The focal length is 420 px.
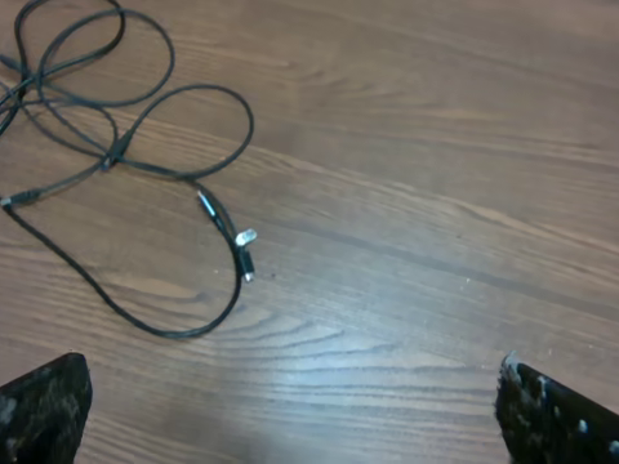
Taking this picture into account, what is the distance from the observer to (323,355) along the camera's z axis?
1.219 ft

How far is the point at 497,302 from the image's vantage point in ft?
1.335

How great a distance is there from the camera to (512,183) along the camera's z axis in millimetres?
458

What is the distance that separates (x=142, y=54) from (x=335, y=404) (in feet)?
1.377

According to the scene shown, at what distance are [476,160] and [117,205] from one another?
14.85 inches

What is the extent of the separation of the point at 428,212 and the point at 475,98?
166 millimetres

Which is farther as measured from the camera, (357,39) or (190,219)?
(357,39)

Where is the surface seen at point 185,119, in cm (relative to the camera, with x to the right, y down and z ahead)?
(-13.2, -12.0, 44.2)

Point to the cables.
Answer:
(107, 160)

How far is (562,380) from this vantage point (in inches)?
15.22

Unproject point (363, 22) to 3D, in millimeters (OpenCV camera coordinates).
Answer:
(66, -259, 519)

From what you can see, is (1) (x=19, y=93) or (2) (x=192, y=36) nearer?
(1) (x=19, y=93)

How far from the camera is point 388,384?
36.9 cm

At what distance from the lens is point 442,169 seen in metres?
0.454

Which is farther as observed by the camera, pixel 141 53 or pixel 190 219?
pixel 141 53

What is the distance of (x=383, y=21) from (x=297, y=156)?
228 millimetres

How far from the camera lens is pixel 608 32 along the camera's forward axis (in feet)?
1.837

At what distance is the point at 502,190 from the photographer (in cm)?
45.3
